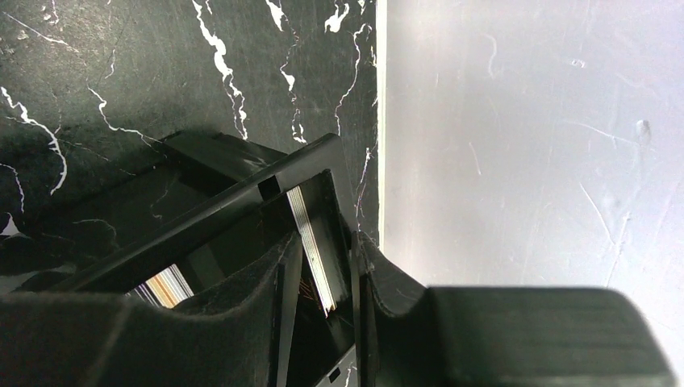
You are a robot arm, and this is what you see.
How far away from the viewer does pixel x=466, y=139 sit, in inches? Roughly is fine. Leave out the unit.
10
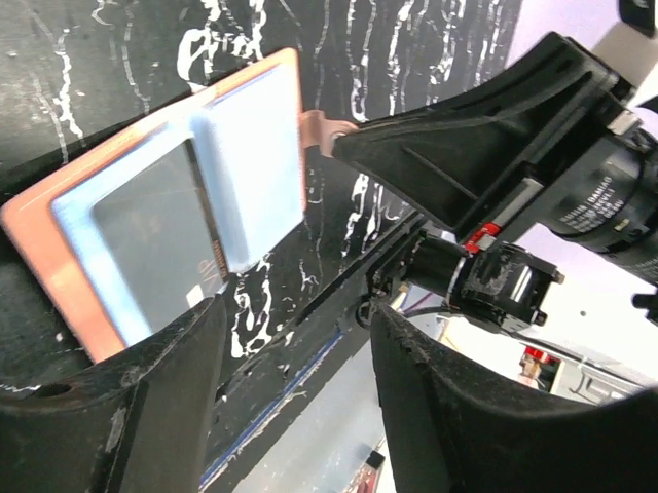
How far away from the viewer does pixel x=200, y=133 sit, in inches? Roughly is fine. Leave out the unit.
7
